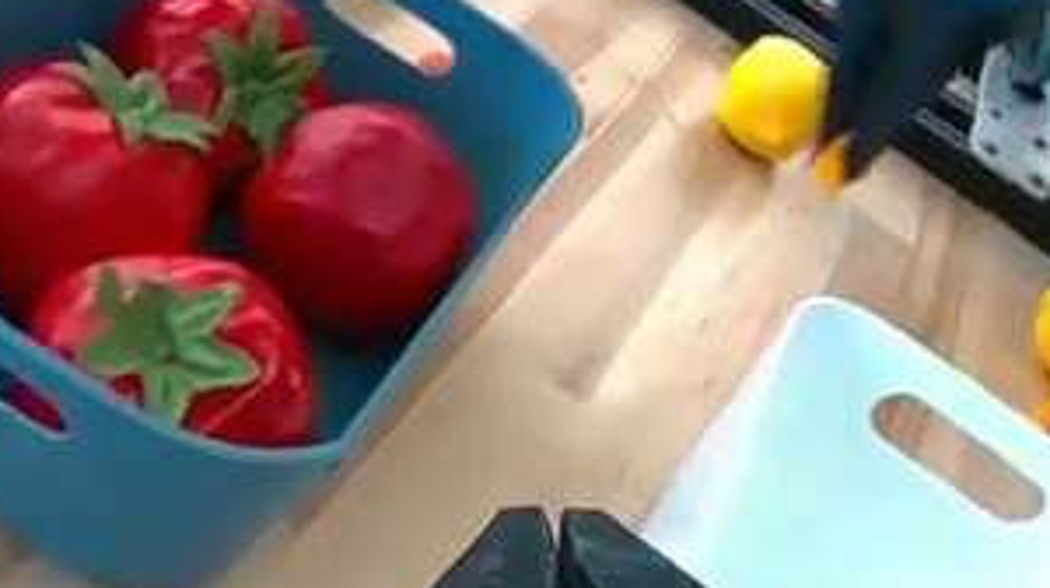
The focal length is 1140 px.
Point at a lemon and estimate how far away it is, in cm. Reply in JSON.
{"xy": [775, 78], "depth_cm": 52.4}
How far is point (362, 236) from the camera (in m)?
0.307
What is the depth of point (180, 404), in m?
0.231
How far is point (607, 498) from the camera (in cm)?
35.6
